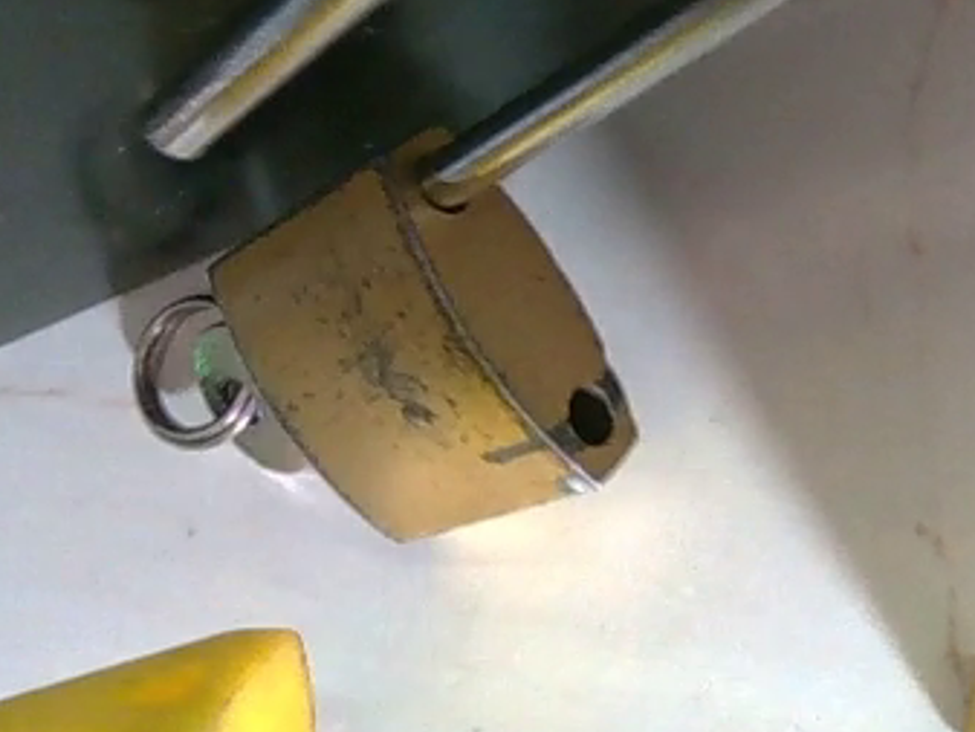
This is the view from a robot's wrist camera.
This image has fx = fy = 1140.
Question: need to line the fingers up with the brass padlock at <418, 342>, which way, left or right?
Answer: left

